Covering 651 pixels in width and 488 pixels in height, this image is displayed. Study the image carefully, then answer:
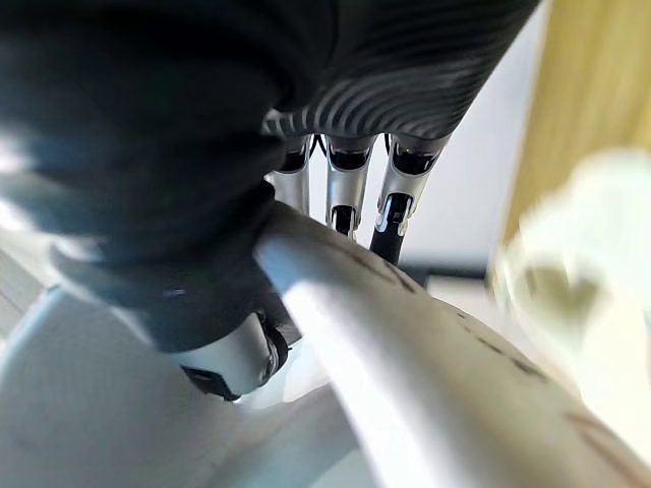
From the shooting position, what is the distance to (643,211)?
172 millimetres

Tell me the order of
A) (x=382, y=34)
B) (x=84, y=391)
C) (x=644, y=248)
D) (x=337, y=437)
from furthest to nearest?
(x=644, y=248)
(x=337, y=437)
(x=84, y=391)
(x=382, y=34)

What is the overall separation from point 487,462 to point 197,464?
10.4 cm

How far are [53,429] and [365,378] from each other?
0.097 metres

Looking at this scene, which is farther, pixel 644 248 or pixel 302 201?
pixel 644 248

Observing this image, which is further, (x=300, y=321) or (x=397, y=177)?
(x=397, y=177)

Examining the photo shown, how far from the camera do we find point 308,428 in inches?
4.57

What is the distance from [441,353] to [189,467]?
0.101m

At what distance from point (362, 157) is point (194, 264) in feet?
0.246

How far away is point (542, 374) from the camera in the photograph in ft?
0.219

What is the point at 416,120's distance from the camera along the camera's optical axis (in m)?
0.071

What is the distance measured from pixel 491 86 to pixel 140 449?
1.159 feet

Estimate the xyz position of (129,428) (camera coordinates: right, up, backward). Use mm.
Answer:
(-58, -54, -95)

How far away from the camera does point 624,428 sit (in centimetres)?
16.3

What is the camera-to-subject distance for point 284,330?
0.105 meters

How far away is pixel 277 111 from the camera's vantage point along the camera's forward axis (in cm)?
4.8

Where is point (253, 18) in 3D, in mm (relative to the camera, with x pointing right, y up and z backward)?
(-7, 25, -33)

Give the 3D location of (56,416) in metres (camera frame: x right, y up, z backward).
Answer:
(-0.075, -0.046, -0.088)

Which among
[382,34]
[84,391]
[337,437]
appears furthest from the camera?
[337,437]

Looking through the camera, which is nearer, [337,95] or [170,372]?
[337,95]

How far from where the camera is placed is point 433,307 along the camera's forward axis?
2.49 inches

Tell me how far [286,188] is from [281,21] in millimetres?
75

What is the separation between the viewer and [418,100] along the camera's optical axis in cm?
6.1
